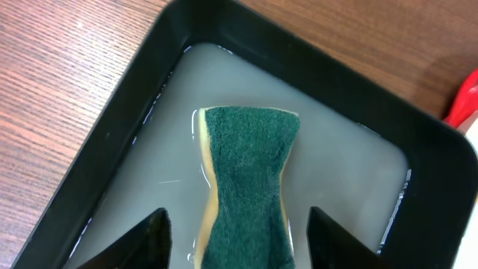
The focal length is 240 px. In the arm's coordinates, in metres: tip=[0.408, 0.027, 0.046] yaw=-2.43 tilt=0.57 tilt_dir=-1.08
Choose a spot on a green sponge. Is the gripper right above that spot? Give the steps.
Green sponge: at (246, 134)
Where the gripper would land: (230, 207)
Offset right in the picture ≈ 0.009 m
Offset up in the picture ≈ 0.038 m
Picture right, in the arm's axes = (cos(yaw), sin(yaw)) = (cos(-2.43), sin(-2.43)) = (-0.757, -0.653)
Picture up, in the arm's axes = (-sin(yaw), cos(yaw)) = (0.653, -0.757)
Move = offset right × picture right + offset up × picture up = 0.009 × (-0.757, -0.653) + 0.038 × (0.653, -0.757) = (0.018, -0.035) m
Goal = tip + move = (0.408, 0.027) + (0.018, -0.035) = (0.426, -0.008) m
Distance to move = √(0.018² + (-0.035)²) = 0.039 m
Lined up (within 0.02 m)? 0.039 ≥ 0.02, so no
